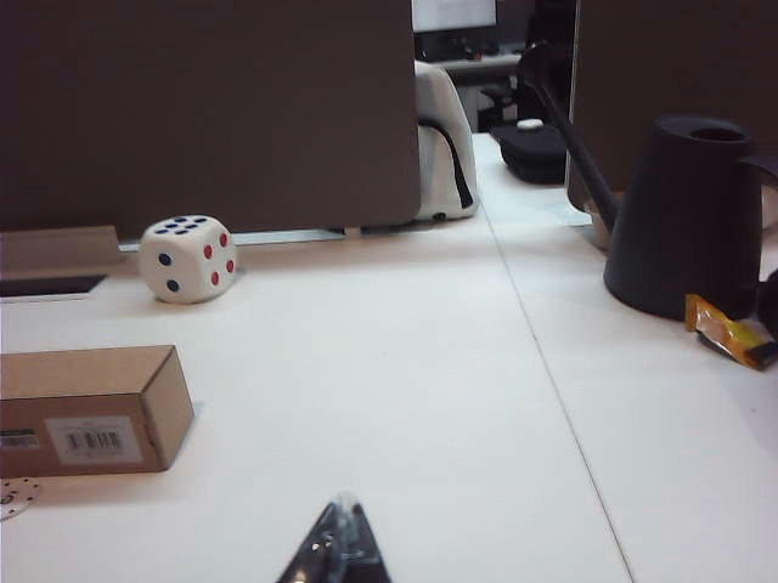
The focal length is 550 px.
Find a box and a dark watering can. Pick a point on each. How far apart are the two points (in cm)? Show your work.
Box: pixel (85, 407), depth ≈ 37.6 cm
Dark watering can: pixel (687, 213), depth ≈ 51.1 cm
Difference across the image ≈ 50.1 cm
Depth difference = 51.1 − 37.6 = 13.5 cm
Distance = √(difference across the image² + depth difference²) = √(50.1² + 13.5²) = 51.9 cm
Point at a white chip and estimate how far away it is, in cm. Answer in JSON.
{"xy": [13, 497], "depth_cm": 38.3}
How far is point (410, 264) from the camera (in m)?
0.710
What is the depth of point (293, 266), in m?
0.727
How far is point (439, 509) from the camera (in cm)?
35.1
